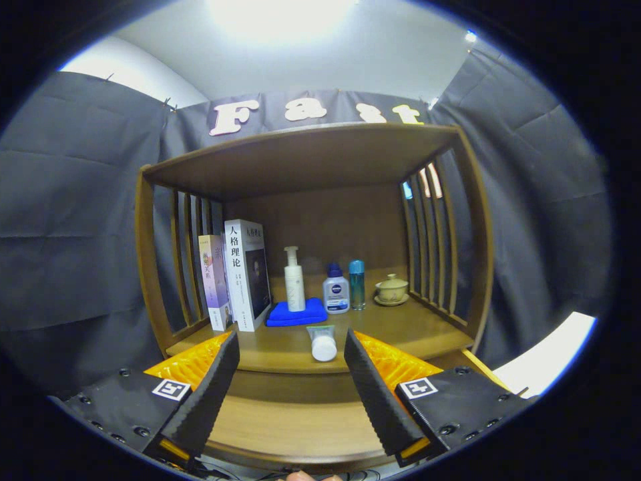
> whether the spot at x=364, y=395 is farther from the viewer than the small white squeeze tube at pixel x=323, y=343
No
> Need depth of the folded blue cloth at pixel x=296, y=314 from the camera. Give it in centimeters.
45.3 cm
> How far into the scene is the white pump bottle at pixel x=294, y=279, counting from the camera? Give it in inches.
20.1 in
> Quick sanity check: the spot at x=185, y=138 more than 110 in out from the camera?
No
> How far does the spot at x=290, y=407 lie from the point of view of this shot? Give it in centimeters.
26.3 cm
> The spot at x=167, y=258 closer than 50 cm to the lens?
No
